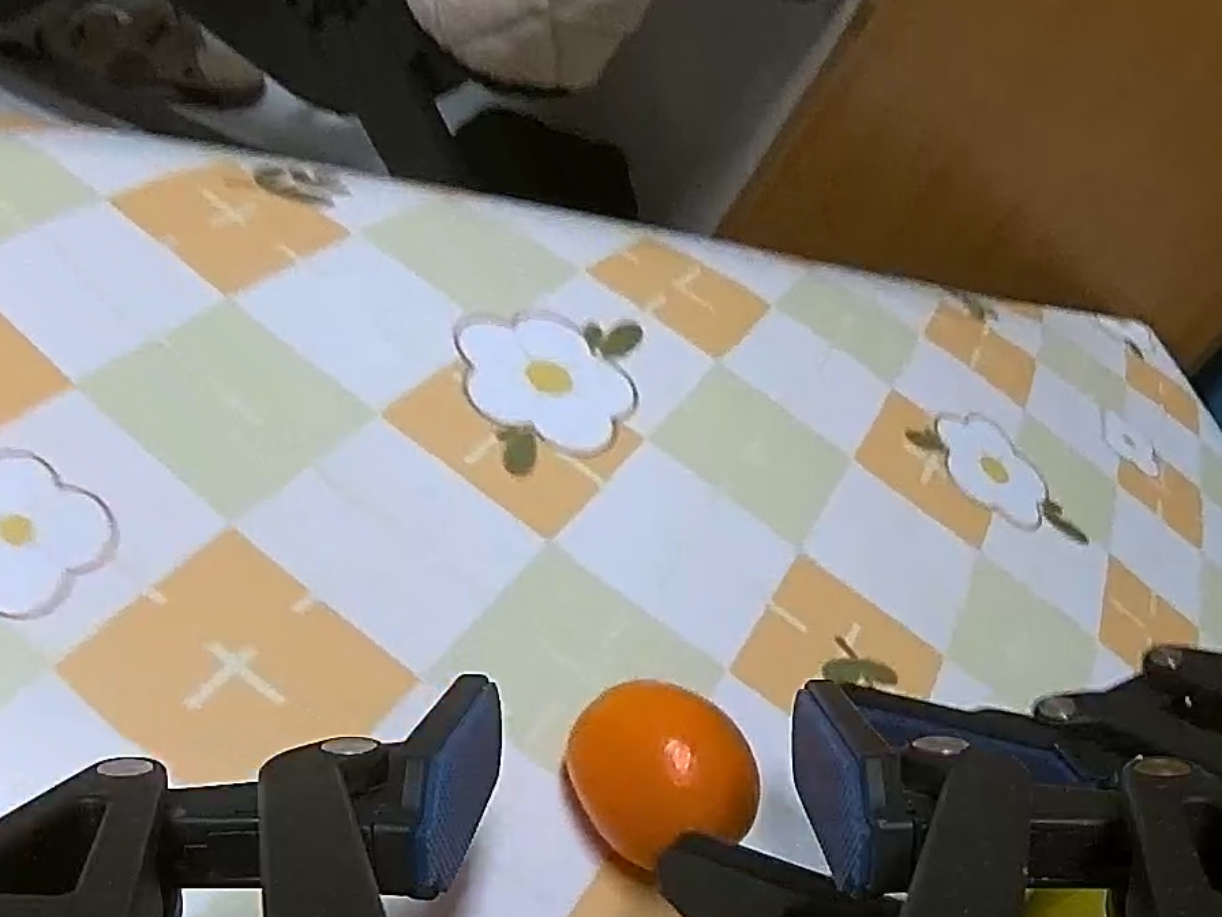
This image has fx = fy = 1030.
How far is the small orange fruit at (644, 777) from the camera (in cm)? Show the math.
True size ~ 3.6 cm
Opposite edges: (576, 810), (740, 732)
Size in the image = sqrt((740 - 576)**2 + (810 - 732)**2) = 182 px
Distance = focal length * true size / size in the image = 1030 * 3.6 / 182 = 20.4 cm
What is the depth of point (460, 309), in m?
0.297
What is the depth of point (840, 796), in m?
0.120
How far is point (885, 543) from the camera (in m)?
0.313
